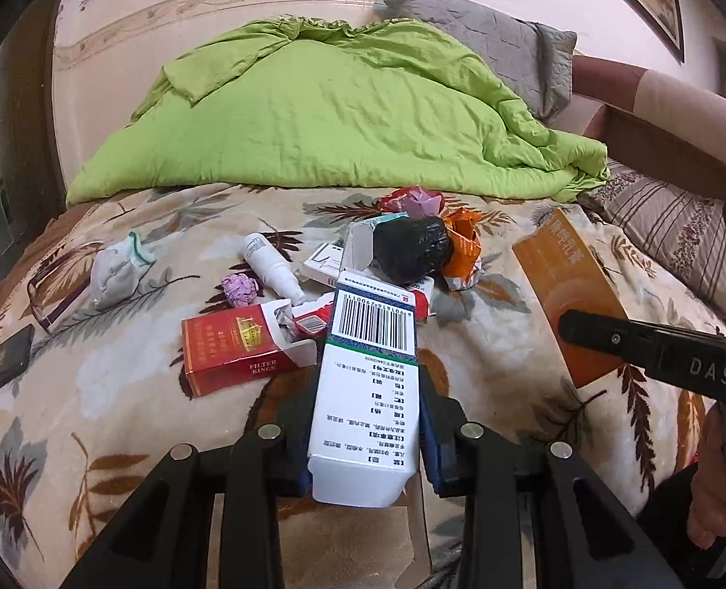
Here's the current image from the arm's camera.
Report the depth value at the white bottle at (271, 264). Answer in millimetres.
Maybe 256 millimetres.
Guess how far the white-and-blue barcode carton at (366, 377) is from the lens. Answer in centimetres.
About 8.7 centimetres.
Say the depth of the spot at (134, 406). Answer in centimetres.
I'd estimate 14.5 centimetres.
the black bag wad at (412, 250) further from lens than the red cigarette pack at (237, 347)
yes
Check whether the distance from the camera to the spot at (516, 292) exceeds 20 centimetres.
yes
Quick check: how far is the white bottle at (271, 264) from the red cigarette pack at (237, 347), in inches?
Around 3.9 inches.
